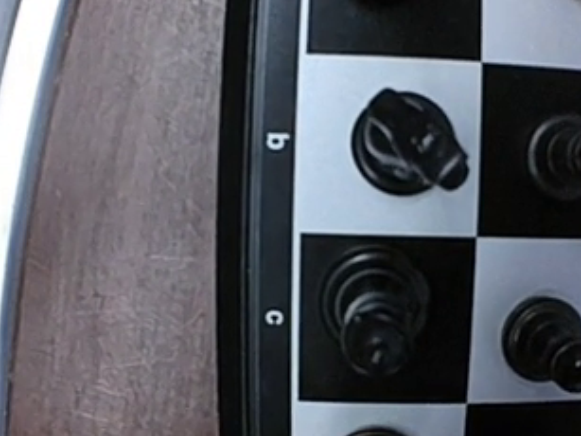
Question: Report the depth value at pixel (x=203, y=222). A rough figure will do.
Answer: 132mm

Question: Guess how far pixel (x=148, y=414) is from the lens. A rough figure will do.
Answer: 137mm

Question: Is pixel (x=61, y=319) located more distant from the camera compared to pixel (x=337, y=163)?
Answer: Yes

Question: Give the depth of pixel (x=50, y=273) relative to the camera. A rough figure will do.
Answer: 136mm

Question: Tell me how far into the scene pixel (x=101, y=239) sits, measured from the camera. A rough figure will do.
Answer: 134mm

